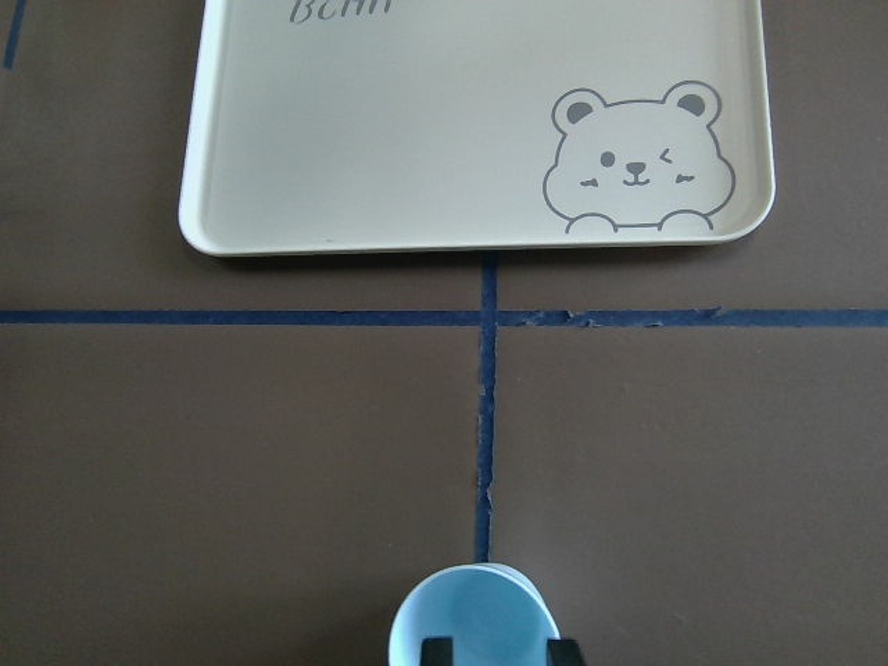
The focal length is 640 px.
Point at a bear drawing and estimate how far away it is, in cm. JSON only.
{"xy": [640, 163], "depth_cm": 39.6}
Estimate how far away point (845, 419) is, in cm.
34.7
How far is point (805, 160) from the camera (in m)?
0.38
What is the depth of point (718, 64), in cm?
39.9
